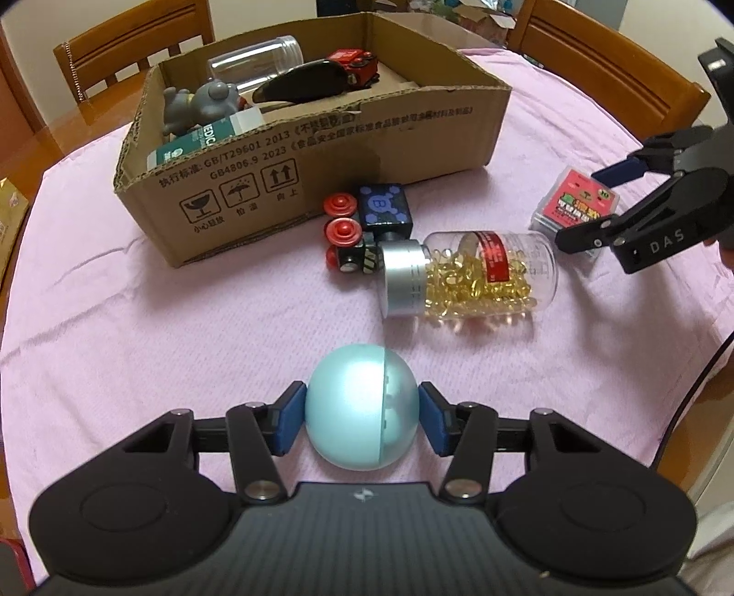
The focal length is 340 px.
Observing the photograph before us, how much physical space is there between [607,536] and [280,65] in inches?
15.10

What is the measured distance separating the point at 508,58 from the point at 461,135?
344 millimetres

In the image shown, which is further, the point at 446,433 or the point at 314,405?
the point at 314,405

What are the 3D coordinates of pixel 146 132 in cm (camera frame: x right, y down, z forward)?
(-15.7, -12.8, 18.7)

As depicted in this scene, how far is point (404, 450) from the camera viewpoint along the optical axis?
0.137 m

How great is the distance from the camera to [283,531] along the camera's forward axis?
0.048m

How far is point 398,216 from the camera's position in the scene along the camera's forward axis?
0.612 ft

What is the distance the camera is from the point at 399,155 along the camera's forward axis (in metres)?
0.199

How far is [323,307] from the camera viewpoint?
0.189 m

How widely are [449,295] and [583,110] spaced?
38.5 centimetres

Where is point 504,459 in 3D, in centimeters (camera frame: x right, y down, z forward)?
(7.1, 7.6, 15.0)

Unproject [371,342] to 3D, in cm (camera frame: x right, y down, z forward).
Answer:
(0.5, 1.8, 18.0)

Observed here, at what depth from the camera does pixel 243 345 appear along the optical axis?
0.583 feet

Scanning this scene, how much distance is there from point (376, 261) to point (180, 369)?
126 mm

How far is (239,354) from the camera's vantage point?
0.175 m

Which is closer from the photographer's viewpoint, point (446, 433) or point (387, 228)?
point (446, 433)

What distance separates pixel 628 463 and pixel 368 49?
448 mm

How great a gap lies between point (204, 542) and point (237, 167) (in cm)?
16.6

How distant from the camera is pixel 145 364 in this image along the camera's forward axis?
169 millimetres

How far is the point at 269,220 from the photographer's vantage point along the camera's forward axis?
202 millimetres

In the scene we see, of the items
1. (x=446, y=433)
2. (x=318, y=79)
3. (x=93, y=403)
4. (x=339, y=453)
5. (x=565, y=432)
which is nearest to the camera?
(x=565, y=432)

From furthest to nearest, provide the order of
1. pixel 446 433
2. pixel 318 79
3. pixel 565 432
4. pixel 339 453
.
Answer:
pixel 318 79, pixel 339 453, pixel 446 433, pixel 565 432

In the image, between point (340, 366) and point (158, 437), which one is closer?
point (158, 437)
